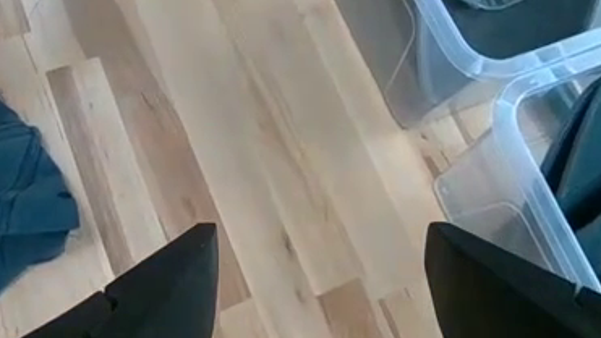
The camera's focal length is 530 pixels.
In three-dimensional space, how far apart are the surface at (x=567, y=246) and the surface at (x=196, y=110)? 28.5cm
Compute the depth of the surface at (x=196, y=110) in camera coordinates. 43.2cm
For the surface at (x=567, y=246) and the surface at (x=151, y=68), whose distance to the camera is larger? The surface at (x=151, y=68)
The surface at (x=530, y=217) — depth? 33.7cm
